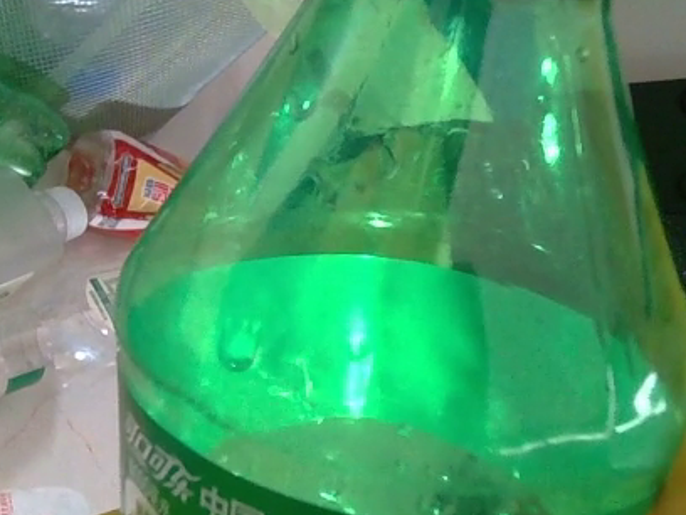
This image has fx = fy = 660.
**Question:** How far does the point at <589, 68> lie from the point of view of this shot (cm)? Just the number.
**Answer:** 5.5

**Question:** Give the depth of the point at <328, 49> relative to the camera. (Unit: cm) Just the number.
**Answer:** 5.8

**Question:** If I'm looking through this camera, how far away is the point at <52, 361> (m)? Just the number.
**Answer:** 0.314

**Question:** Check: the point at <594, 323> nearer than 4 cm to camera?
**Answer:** no

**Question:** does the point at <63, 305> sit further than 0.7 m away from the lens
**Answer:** no

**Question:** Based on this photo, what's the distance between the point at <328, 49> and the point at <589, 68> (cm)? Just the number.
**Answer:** 2.2

